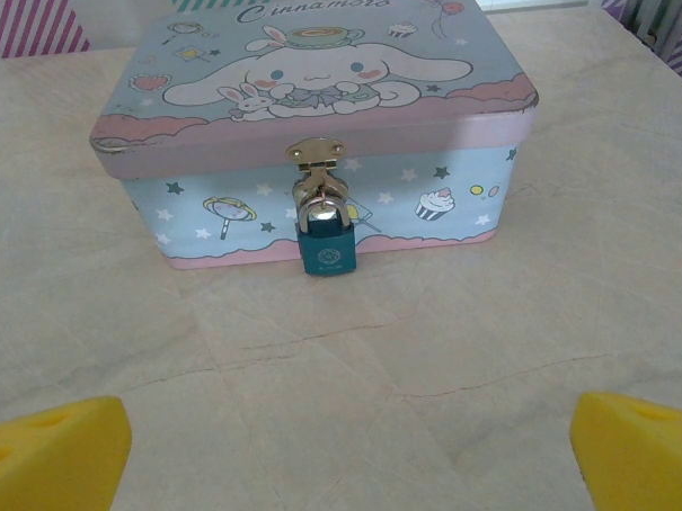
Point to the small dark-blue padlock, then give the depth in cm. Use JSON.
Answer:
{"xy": [327, 249], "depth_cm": 19.9}

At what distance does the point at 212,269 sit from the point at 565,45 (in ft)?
1.068

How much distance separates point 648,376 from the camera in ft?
0.554

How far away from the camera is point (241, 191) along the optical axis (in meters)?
0.185

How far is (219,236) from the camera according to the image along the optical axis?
0.671ft

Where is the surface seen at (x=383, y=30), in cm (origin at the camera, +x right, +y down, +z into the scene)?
(2.1, -10.8, 21.1)

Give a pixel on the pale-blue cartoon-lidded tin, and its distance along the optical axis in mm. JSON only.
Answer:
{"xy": [213, 211], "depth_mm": 193}

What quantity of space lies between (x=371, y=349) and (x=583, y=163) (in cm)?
17.2

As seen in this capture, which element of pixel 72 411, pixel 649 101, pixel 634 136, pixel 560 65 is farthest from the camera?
pixel 560 65

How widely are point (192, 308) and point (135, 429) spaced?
0.183ft

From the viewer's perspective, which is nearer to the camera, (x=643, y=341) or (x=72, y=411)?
(x=72, y=411)

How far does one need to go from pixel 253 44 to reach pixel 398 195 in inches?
4.07

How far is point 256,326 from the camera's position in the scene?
196mm

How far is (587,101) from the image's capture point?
0.967 ft

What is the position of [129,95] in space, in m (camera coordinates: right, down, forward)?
(-0.091, -0.069, 0.188)

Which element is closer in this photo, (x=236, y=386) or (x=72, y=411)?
(x=72, y=411)

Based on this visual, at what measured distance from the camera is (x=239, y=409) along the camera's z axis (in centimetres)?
17.2

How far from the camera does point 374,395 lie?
0.564 feet

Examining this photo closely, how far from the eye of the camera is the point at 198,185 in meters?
0.181
